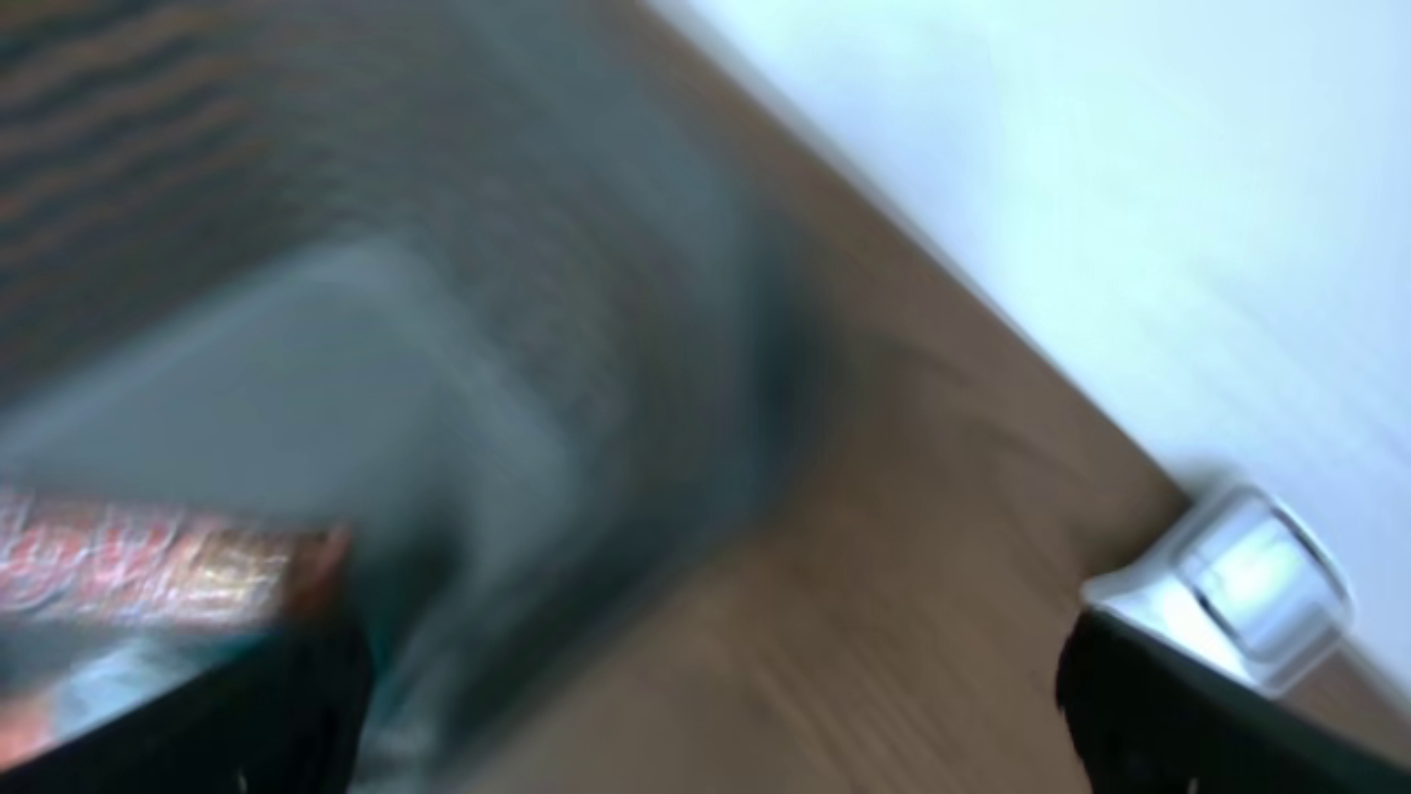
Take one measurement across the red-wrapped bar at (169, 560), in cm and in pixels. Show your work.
Real size ≈ 5.7 cm
Edges: (162, 625), (176, 507)
Size in pixels = √((176 - 162)² + (625 - 507)²) = 119 px
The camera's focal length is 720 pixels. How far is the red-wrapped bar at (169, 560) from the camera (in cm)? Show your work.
Depth = focal length · real size / size in pixels = 720 · 5.7 / 119 = 34.5 cm
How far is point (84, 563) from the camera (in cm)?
33.2
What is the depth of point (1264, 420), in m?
0.467
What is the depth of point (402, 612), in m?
0.395
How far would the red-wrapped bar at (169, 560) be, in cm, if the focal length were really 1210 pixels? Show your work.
Depth = focal length · real size / size in pixels = 1210 · 5.7 / 119 = 58.0 cm
